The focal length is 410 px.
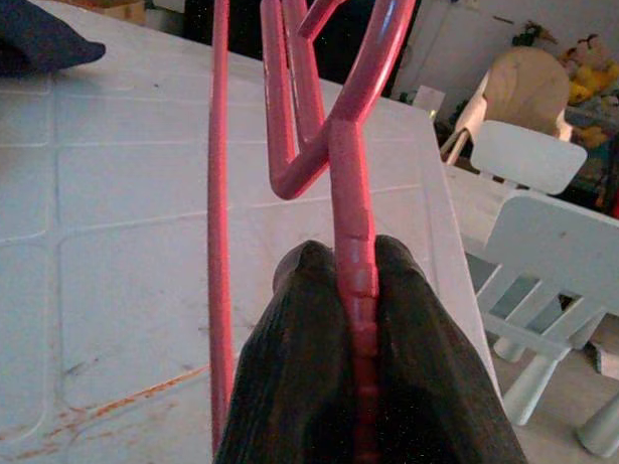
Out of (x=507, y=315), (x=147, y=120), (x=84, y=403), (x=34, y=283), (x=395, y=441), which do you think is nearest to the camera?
(x=395, y=441)

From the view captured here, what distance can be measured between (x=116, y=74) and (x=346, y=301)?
0.470 meters

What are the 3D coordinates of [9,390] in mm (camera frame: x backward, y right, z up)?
(-135, -98, -51)

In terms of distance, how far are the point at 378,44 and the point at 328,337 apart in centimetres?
5.3

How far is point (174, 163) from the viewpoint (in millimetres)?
301

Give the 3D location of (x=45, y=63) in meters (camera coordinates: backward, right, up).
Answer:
(-0.373, -0.241, 0.154)

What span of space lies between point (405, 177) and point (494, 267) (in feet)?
2.061

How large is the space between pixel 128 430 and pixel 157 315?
5.3 centimetres

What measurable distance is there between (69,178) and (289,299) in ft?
0.778

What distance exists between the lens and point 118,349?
158mm

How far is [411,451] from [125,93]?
42.8 centimetres

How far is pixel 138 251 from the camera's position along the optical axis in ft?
0.687

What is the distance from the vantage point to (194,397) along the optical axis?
0.149 metres

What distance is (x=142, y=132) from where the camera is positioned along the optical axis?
0.333 m

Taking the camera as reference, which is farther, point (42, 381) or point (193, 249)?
point (193, 249)

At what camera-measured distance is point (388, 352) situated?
0.064 meters

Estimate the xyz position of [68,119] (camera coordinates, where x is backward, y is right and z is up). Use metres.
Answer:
(-0.320, -0.189, 0.089)

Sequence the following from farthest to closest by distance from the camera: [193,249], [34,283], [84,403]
1. [193,249]
2. [34,283]
3. [84,403]

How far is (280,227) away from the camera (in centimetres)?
26.3

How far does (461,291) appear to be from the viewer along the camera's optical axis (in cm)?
25.5

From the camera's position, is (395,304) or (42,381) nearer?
(395,304)

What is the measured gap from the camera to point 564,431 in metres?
1.093

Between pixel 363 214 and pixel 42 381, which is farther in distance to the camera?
pixel 42 381
